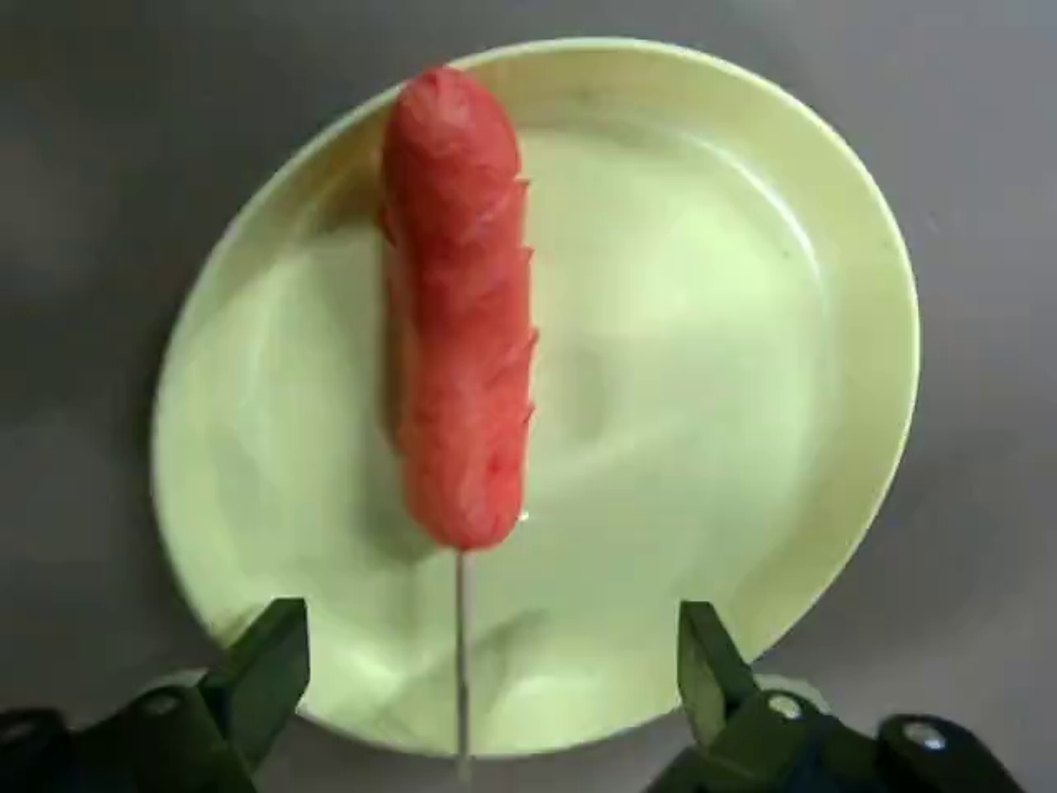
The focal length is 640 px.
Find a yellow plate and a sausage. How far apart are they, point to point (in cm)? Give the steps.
Yellow plate: pixel (694, 413), depth ~ 17.5 cm
Sausage: pixel (458, 314), depth ~ 12.8 cm
Difference in the image plane ~ 6.2 cm
Depth difference = 17.5 - 12.8 = 4.7 cm
Distance = sqrt(difference in the image plane**2 + depth difference**2) = sqrt(6.2**2 + 4.7**2) = 7.8 cm
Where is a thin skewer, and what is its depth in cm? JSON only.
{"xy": [464, 660], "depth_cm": 17.9}
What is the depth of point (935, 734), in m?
0.088
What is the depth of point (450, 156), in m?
0.113
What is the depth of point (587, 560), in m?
0.183
